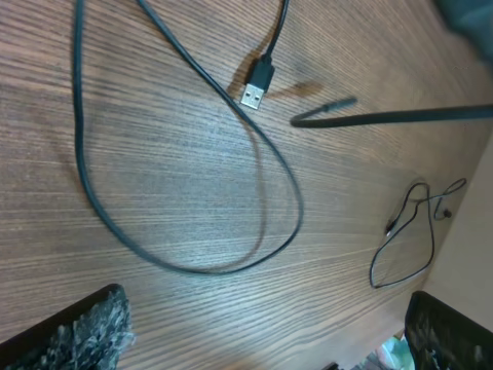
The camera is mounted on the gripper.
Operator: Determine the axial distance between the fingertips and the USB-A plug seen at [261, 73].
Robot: 5.8 inches.
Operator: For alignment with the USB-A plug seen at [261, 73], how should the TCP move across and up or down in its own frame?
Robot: Left by 0.2 inches, then up by 1.7 inches.
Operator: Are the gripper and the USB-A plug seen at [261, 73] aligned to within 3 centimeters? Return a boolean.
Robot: False
